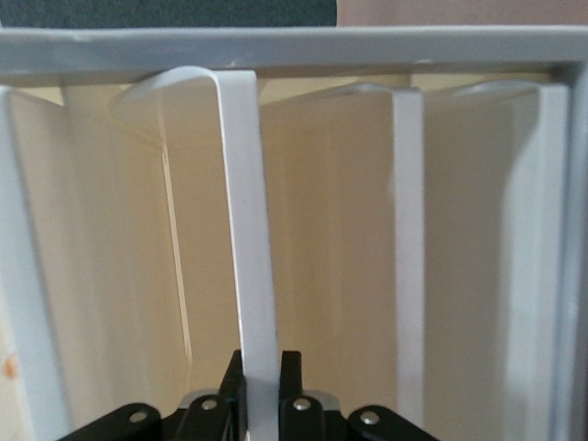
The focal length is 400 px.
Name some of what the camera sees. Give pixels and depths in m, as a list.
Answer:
- drawer handle [247, 222]: 0.125 m

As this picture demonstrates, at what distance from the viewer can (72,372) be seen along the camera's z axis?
134 millimetres

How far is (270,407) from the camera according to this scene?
0.133 meters

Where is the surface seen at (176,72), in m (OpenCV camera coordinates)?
(-0.037, -0.046, 0.127)

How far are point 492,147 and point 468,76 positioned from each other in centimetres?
4.9

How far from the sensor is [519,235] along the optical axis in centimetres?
19.0

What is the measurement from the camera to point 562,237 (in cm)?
17.6

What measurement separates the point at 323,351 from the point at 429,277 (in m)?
0.079

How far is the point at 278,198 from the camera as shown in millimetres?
279

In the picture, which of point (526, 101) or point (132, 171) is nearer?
point (526, 101)

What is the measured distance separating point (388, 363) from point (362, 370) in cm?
2.7

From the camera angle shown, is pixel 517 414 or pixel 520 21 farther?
pixel 520 21

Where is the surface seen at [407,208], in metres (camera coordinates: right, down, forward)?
(0.046, -0.005, 0.163)

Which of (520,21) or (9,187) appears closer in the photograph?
(9,187)

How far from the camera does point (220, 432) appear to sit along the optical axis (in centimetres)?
10.1

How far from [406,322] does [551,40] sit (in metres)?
0.125

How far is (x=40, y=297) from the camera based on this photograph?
12.2cm

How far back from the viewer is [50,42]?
0.119 meters
